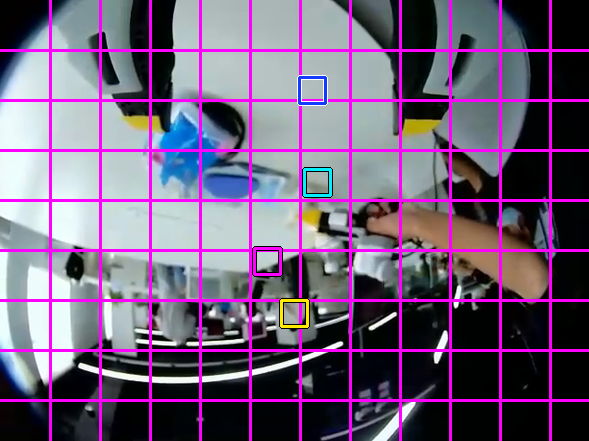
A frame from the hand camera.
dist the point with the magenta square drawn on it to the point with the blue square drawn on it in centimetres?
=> 89.6 cm
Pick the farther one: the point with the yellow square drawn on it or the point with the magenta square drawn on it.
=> the point with the yellow square drawn on it
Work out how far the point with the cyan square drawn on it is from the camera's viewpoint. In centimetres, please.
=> 41.9 cm
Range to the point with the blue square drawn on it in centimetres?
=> 21.9 cm
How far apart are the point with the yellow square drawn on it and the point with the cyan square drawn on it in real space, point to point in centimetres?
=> 348.5 cm
